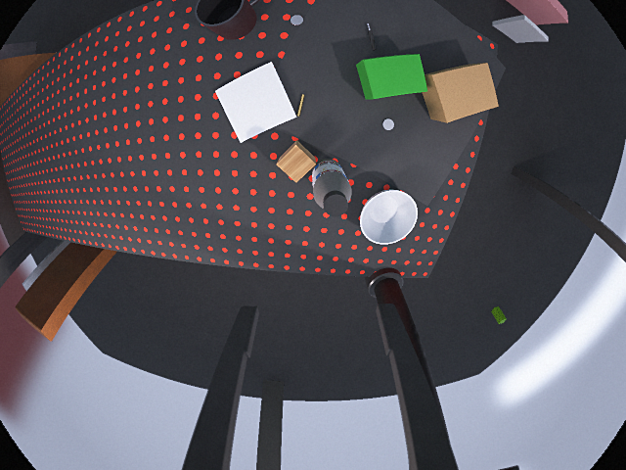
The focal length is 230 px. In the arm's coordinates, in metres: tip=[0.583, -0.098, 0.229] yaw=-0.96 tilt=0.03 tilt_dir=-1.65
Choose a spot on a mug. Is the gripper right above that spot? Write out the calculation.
Mug: pixel (223, 12)
Going straight down, the gripper lands at: (310, 163)
Offset right in the image ≈ -0.131 m
Offset up in the image ≈ 0.273 m
Image right, in the arm's axes = (cos(yaw), sin(yaw)) = (cos(-0.96), sin(-0.96)) = (0.574, -0.819)
Image up, in the arm's axes = (-sin(yaw), cos(yaw)) = (0.819, 0.574)
Move = offset right × image right + offset up × image up = -0.131 × (0.574, -0.819) + 0.273 × (0.819, 0.574) = (0.148, 0.264) m
New position = tip + move = (0.583, -0.098) + (0.148, 0.264) = (0.731, 0.166) m
Length of the move = √(0.148² + 0.264²) = 0.303 m
Lined up (within 0.02 m)? 0.303 ≥ 0.02, so no
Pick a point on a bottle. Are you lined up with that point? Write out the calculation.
Bottle: pixel (331, 187)
Going straight down, the gripper lands at: (310, 163)
Offset right in the image ≈ 0.024 m
Offset up in the image ≈ -0.014 m
Image right, in the arm's axes = (cos(yaw), sin(yaw)) = (cos(-0.96), sin(-0.96)) = (0.574, -0.819)
Image up, in the arm's axes = (-sin(yaw), cos(yaw)) = (0.819, 0.574)
Move = offset right × image right + offset up × image up = 0.024 × (0.574, -0.819) + (-0.014) × (0.819, 0.574) = (0.002, -0.028) m
New position = tip + move = (0.583, -0.098) + (0.002, -0.028) = (0.585, -0.126) m
Length of the move = √(0.002² + (-0.028)²) = 0.028 m
Lined up (within 0.02 m)? 0.028 ≥ 0.02, so no
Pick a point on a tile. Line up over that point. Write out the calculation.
Tile: pixel (255, 102)
Going straight down, the gripper lands at: (310, 163)
Offset right in the image ≈ -0.083 m
Offset up in the image ≈ 0.100 m
Image right, in the arm's axes = (cos(yaw), sin(yaw)) = (cos(-0.96), sin(-0.96)) = (0.574, -0.819)
Image up, in the arm's axes = (-sin(yaw), cos(yaw)) = (0.819, 0.574)
Move = offset right × image right + offset up × image up = -0.083 × (0.574, -0.819) + 0.100 × (0.819, 0.574) = (0.034, 0.125) m
New position = tip + move = (0.583, -0.098) + (0.034, 0.125) = (0.617, 0.027) m
Length of the move = √(0.034² + 0.125²) = 0.130 m
Lined up before the move (within 0.02 m)? 0.130 ≥ 0.02, so no
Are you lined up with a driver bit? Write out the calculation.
Driver bit: pixel (300, 105)
Going straight down, the gripper lands at: (310, 163)
Offset right in the image ≈ -0.013 m
Offset up in the image ≈ 0.088 m
Image right, in the arm's axes = (cos(yaw), sin(yaw)) = (cos(-0.96), sin(-0.96)) = (0.574, -0.819)
Image up, in the arm's axes = (-sin(yaw), cos(yaw)) = (0.819, 0.574)
Move = offset right × image right + offset up × image up = -0.013 × (0.574, -0.819) + 0.088 × (0.819, 0.574) = (0.065, 0.061) m
New position = tip + move = (0.583, -0.098) + (0.065, 0.061) = (0.648, -0.037) m
Length of the move = √(0.065² + 0.061²) = 0.089 m
Lined up (within 0.02 m)? 0.089 ≥ 0.02, so no
